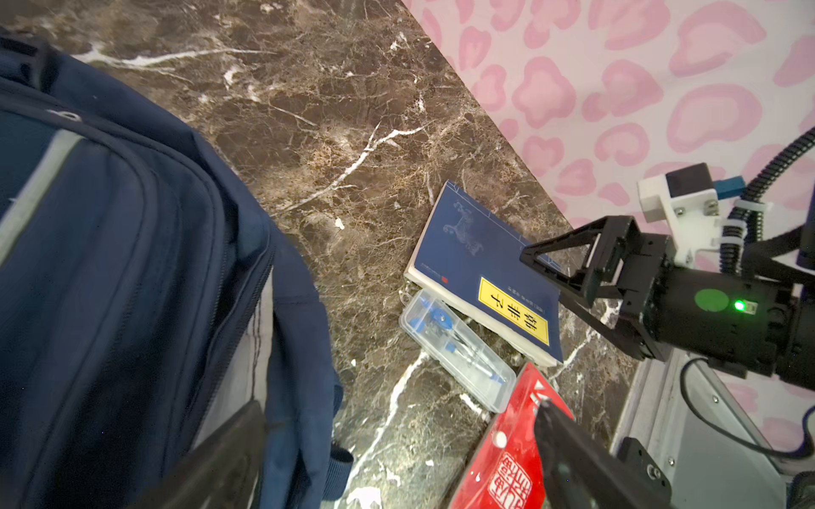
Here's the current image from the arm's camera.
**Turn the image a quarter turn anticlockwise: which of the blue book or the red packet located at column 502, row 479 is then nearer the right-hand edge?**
The red packet

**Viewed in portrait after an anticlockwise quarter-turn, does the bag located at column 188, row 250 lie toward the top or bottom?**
Bottom

